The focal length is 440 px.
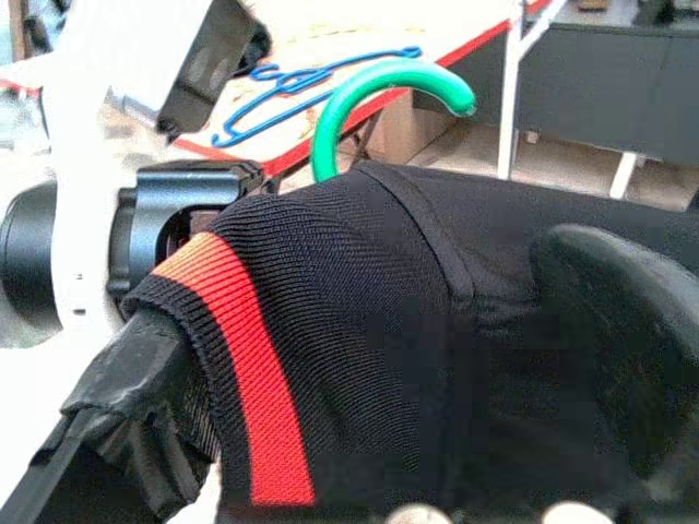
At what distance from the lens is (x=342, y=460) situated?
0.303 ft

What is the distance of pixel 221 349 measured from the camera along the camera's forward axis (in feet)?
0.225

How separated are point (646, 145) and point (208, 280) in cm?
140.9

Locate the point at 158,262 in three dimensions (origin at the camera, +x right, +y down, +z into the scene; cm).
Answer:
(-5.1, 0.2, 11.8)

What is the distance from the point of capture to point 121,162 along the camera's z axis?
5.06 inches

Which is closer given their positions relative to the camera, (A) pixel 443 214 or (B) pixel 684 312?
(B) pixel 684 312

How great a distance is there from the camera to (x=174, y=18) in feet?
0.367

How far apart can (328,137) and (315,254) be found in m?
0.058

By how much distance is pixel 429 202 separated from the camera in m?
0.114

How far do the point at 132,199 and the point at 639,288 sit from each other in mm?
119

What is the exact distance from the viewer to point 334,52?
777 millimetres

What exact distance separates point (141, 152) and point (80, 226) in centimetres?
3.4

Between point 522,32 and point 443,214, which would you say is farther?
point 522,32

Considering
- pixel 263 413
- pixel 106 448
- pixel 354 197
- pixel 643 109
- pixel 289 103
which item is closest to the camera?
pixel 106 448

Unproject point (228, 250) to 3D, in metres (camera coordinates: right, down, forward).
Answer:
(-0.021, -0.001, 0.077)

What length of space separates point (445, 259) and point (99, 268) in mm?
90

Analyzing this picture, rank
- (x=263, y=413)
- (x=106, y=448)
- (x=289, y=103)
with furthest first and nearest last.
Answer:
(x=289, y=103) > (x=263, y=413) > (x=106, y=448)

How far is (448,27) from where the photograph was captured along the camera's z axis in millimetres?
803

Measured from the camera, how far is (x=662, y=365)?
0.064 metres

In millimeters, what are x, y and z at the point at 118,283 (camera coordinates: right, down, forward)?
(-62, 7, 117)

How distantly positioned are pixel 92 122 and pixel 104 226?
28 mm

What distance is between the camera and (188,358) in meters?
0.066

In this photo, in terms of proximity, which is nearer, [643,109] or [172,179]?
[172,179]
